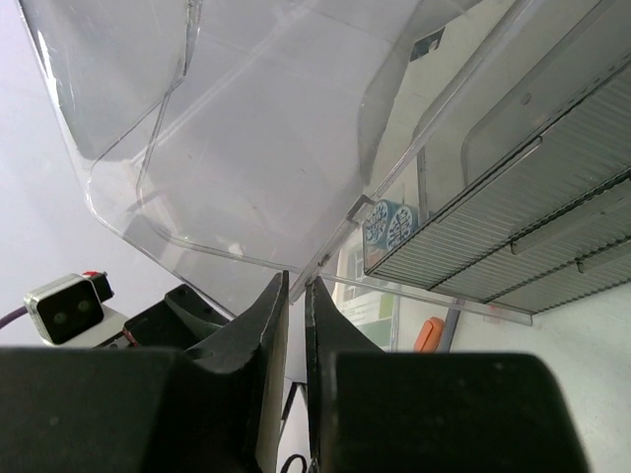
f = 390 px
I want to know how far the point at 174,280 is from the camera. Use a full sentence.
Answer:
The camera sees the point at 174,280 at a depth of 751 millimetres.
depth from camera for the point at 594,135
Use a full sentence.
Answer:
Looking through the camera, the point at 594,135 is about 163 millimetres away.
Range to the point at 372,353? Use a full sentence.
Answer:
The point at 372,353 sits 34 millimetres from the camera.
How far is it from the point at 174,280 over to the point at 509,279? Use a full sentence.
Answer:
The 3D distance between the point at 174,280 and the point at 509,279 comes to 630 millimetres.
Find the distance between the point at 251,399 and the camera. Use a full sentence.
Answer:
The picture puts the point at 251,399 at a depth of 75 millimetres.
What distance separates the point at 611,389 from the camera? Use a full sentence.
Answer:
The depth of the point at 611,389 is 250 millimetres.
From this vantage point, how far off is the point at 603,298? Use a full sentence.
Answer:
The range from the camera to the point at 603,298 is 271 millimetres.
